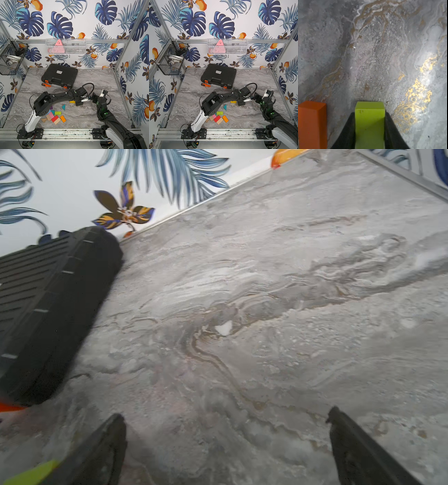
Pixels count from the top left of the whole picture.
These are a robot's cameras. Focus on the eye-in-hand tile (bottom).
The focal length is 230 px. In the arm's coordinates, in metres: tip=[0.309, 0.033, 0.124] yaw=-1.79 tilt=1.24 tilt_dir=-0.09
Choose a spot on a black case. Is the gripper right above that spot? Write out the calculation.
Black case: pixel (16, 314)
Going straight down, the gripper lands at: (281, 474)
Offset right in the image ≈ -0.311 m
Offset up in the image ≈ 0.158 m
Image right, in the arm's axes = (cos(yaw), sin(yaw)) = (cos(-1.79), sin(-1.79)) = (-0.217, -0.976)
Image up, in the arm's axes = (-sin(yaw), cos(yaw)) = (0.976, -0.217)
Move = offset right × image right + offset up × image up = -0.311 × (-0.217, -0.976) + 0.158 × (0.976, -0.217) = (0.222, 0.269) m
New position = tip + move = (0.309, 0.033) + (0.222, 0.269) = (0.531, 0.302) m
Distance to move = √(0.222² + 0.269²) = 0.349 m
Lined up (within 0.02 m)? 0.349 ≥ 0.02, so no
